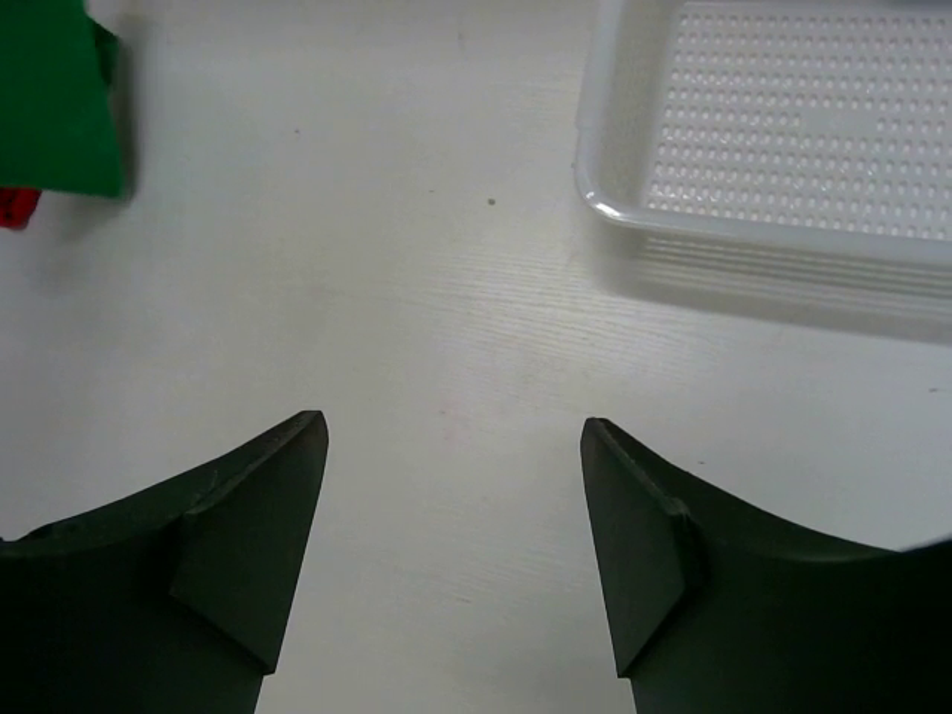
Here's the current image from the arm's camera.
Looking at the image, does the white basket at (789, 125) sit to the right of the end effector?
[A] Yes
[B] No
[A]
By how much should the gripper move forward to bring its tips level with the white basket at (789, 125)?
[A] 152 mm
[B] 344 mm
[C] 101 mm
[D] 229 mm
[B]
